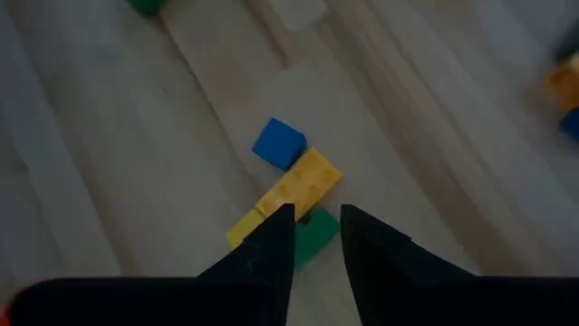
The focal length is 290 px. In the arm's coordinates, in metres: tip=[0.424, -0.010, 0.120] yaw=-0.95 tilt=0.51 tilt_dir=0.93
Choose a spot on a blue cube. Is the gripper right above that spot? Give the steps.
Blue cube: pixel (278, 143)
Going straight down, the gripper lands at: (331, 209)
Gap right in the image: about -0.038 m
Gap up in the image: about 0.048 m
Image right, in the arm's axes = (cos(yaw), sin(yaw)) = (cos(-0.95), sin(-0.95)) = (0.582, -0.813)
Image up, in the arm's axes = (-sin(yaw), cos(yaw)) = (0.813, 0.582)
Move = gap right * image right + gap up * image up = -0.038 * (0.582, -0.813) + 0.048 * (0.813, 0.582) = (0.017, 0.059) m
New position = tip + move = (0.424, -0.010) + (0.017, 0.059) = (0.441, 0.049) m
Distance to move = sqrt(0.017^2 + 0.059^2) = 0.061 m
Lined up (within 0.02 m)? 0.061 >= 0.02, so no
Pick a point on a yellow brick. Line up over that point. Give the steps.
Yellow brick: pixel (294, 189)
Going straight down, the gripper lands at: (331, 209)
Gap right in the image: about -0.028 m
Gap up in the image: about 0.015 m
Image right, in the arm's axes = (cos(yaw), sin(yaw)) = (cos(-0.95), sin(-0.95)) = (0.582, -0.813)
Image up, in the arm's axes = (-sin(yaw), cos(yaw)) = (0.813, 0.582)
Move = gap right * image right + gap up * image up = -0.028 * (0.582, -0.813) + 0.015 * (0.813, 0.582) = (-0.004, 0.031) m
New position = tip + move = (0.424, -0.010) + (-0.004, 0.031) = (0.420, 0.021) m
Distance to move = sqrt((-0.004)^2 + 0.031^2) = 0.031 m
Already lined up (within 0.02 m)? 0.031 >= 0.02, so no
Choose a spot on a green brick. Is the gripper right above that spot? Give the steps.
Green brick: pixel (313, 233)
Going straight down, the gripper lands at: (331, 209)
Gap right in the image: about -0.013 m
Gap up in the image: about -0.017 m
Image right, in the arm's axes = (cos(yaw), sin(yaw)) = (cos(-0.95), sin(-0.95)) = (0.582, -0.813)
Image up, in the arm's axes = (-sin(yaw), cos(yaw)) = (0.813, 0.582)
Move = gap right * image right + gap up * image up = -0.013 * (0.582, -0.813) + (-0.017) * (0.813, 0.582) = (-0.021, 0.001) m
New position = tip + move = (0.424, -0.010) + (-0.021, 0.001) = (0.403, -0.009) m
Distance to move = sqrt((-0.021)^2 + 0.001^2) = 0.021 m
Lined up (within 0.02 m)? 0.021 >= 0.02, so no
